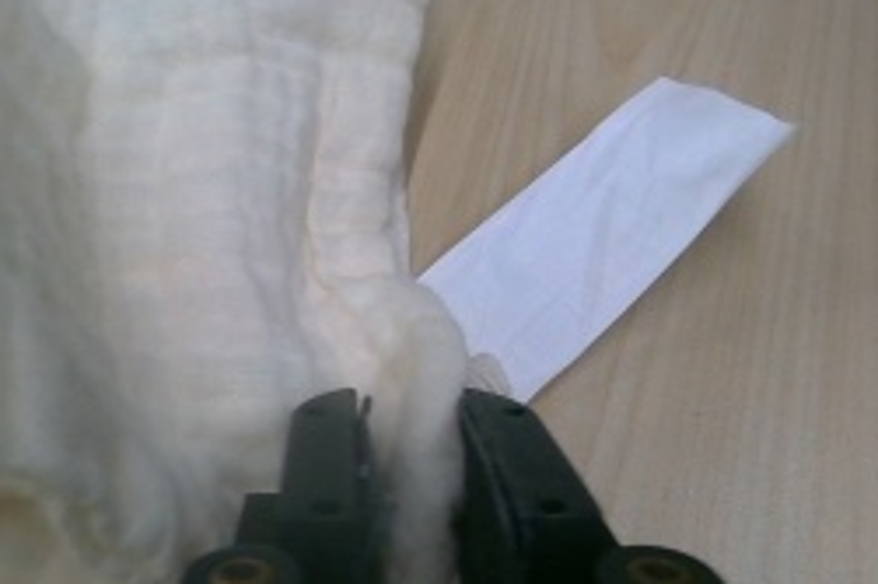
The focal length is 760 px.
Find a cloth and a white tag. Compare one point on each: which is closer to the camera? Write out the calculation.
Cloth: at (29, 250), depth ≈ 9.6 cm
White tag: at (606, 232), depth ≈ 13.9 cm
Compare the depths: 9.6 < 13.9
Answer: cloth
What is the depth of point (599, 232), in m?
0.139
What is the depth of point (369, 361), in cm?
10.1
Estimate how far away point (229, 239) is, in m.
0.103
